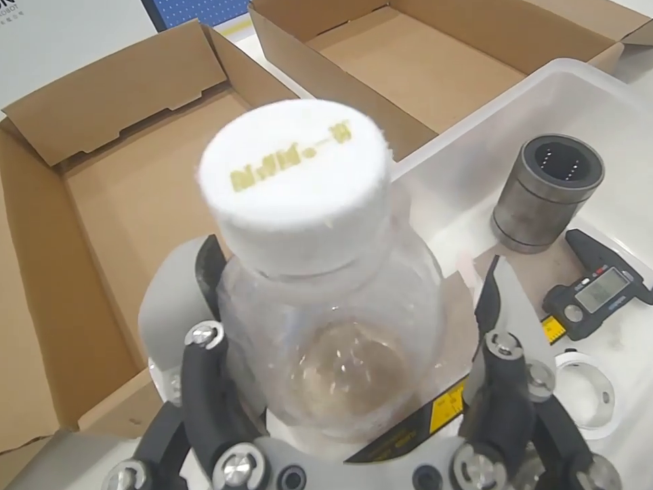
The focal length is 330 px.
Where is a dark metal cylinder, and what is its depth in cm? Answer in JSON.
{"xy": [565, 164], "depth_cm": 20.9}
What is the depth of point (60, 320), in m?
0.188
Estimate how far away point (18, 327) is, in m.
0.170
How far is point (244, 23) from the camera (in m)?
2.062
